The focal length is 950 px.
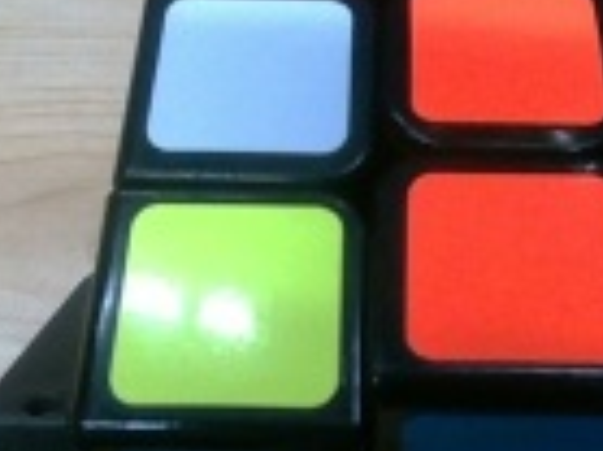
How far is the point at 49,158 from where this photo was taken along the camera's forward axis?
0.15m

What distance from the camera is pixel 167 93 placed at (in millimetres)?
68

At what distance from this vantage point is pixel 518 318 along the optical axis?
55 millimetres

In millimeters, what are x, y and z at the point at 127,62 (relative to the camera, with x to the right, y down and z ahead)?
(-28, -26, 158)

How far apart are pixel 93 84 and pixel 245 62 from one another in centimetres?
9.3

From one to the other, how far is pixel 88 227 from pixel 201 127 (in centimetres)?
7.8

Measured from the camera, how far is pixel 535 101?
0.06 metres

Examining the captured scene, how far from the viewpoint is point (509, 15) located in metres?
0.07

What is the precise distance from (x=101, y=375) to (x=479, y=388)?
0.89 inches

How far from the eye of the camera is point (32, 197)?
0.14 m

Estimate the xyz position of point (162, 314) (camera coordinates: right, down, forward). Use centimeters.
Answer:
(-0.8, 0.6, 5.9)

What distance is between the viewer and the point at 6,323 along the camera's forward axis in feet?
0.43

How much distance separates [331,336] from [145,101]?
0.02m

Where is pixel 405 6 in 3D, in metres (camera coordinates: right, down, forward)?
(0.008, -0.016, 0.070)

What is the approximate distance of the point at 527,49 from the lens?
6.7 centimetres

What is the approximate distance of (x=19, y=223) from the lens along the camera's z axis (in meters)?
0.14
